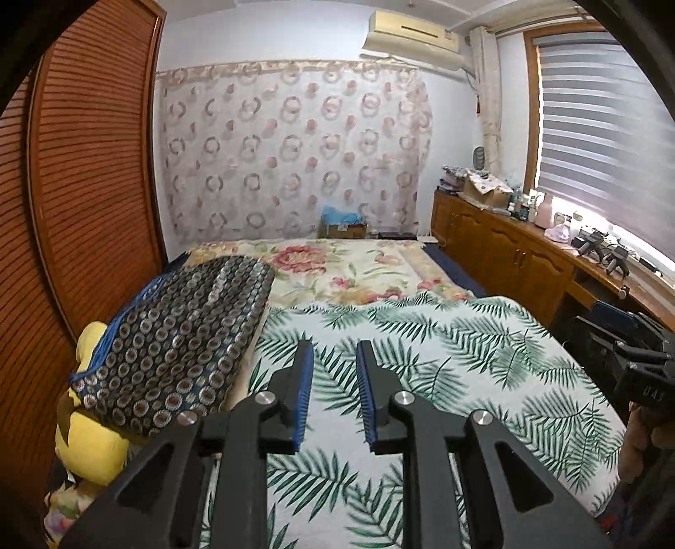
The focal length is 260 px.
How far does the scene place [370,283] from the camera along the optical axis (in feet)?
3.58

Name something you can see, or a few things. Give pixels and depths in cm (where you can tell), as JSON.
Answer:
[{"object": "slatted wooden wardrobe", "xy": [85, 190]}, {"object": "yellow plush toy", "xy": [91, 439]}, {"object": "palm-leaf sheet", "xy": [443, 351], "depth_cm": 36.0}]

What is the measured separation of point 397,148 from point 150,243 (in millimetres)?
1913

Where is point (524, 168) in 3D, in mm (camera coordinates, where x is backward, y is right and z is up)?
(-1485, 1486, 876)

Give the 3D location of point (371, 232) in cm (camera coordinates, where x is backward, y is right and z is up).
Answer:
(-221.0, 31.8, 41.8)

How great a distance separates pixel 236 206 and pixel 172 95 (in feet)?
3.81

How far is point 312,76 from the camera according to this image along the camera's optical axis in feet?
5.09

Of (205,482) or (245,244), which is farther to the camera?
(245,244)

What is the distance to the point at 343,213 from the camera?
210.6cm

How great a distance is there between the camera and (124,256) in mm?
777

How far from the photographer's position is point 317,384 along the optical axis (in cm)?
30.3

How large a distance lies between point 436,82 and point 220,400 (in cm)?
256.6

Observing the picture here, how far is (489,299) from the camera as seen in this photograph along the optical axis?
484mm

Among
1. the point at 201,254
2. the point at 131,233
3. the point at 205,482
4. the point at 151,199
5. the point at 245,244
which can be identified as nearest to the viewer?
the point at 205,482

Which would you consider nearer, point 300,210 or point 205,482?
point 205,482

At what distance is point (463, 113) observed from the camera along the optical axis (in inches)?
71.84

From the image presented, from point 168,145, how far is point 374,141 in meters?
1.69

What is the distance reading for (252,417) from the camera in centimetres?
6.8
